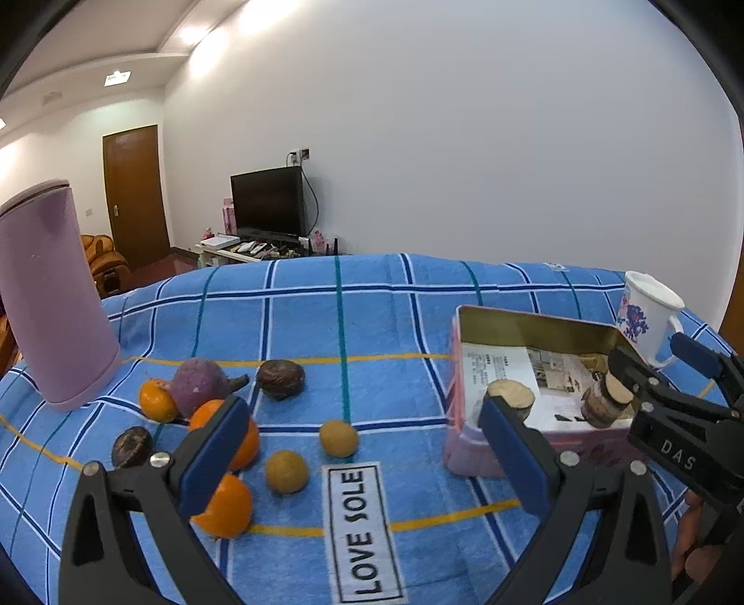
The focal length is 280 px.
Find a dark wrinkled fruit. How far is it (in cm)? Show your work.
Location: (280, 379)
Edge pixels: (255, 380), (305, 380)
Span in the image = 305 − 255 = 50 px
Actual span ≈ 4.0 cm
Distance = focal length × actual span / span in the image = 280 × 4.0 / 50 = 22.4 cm
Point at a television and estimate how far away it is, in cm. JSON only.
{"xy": [269, 200], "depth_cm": 169.6}
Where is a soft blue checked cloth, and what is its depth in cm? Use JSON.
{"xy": [372, 303], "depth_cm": 29.7}
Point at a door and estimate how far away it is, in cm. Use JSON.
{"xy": [135, 191], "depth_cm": 274.8}
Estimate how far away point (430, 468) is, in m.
0.164
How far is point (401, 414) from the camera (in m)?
0.207
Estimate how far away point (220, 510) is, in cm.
10.9
